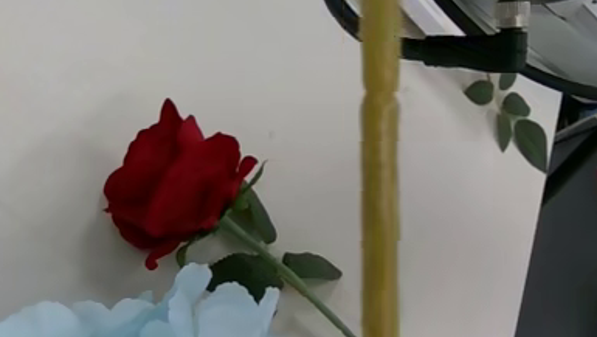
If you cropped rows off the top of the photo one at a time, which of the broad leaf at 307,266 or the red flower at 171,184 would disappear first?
The red flower
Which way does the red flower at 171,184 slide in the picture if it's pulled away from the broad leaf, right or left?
Left
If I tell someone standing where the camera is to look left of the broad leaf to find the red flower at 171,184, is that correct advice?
Yes
